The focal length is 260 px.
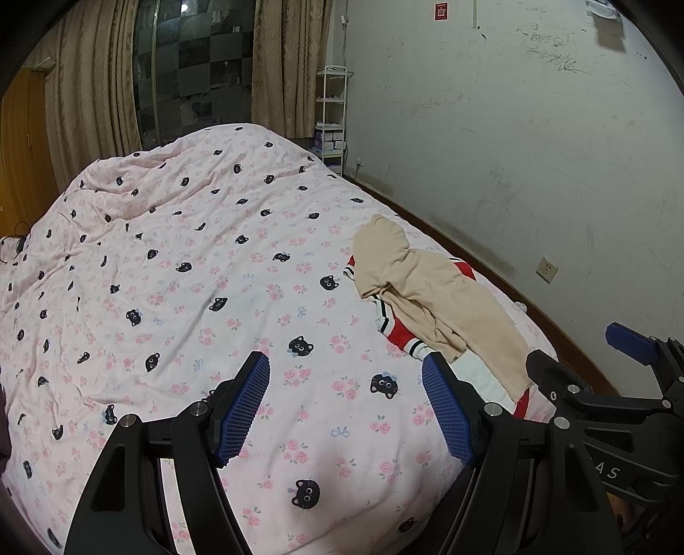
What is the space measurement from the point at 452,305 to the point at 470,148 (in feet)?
3.542

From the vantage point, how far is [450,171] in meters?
1.179

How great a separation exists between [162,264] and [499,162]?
1.268 meters

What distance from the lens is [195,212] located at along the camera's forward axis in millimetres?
581

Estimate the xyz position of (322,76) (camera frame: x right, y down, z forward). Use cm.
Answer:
(-15.5, -160.5, 149.8)

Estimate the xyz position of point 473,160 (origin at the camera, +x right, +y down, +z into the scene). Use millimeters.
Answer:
(626, -610, 1031)

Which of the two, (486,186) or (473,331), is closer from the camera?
(473,331)

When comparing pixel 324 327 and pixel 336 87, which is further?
pixel 336 87

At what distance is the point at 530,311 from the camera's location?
0.994m

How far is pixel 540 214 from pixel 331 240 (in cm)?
93.2

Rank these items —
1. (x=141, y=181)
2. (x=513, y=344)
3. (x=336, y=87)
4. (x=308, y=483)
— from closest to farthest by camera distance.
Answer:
(x=308, y=483) < (x=513, y=344) < (x=141, y=181) < (x=336, y=87)

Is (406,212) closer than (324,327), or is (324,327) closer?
(324,327)

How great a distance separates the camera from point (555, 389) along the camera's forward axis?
0.302 ft

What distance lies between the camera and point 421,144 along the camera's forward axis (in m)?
1.276

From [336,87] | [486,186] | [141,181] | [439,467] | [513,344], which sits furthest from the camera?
[336,87]

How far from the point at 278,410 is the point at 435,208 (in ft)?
4.557

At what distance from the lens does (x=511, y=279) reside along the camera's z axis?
1065 mm

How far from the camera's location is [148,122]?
1250 mm

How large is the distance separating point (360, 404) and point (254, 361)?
0.644ft

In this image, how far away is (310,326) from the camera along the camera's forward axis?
1.156 feet

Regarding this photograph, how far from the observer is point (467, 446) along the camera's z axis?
0.205 ft

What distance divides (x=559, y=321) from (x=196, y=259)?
1336 mm

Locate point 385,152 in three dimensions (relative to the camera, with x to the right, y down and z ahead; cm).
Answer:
(28.5, -89.6, 154.8)
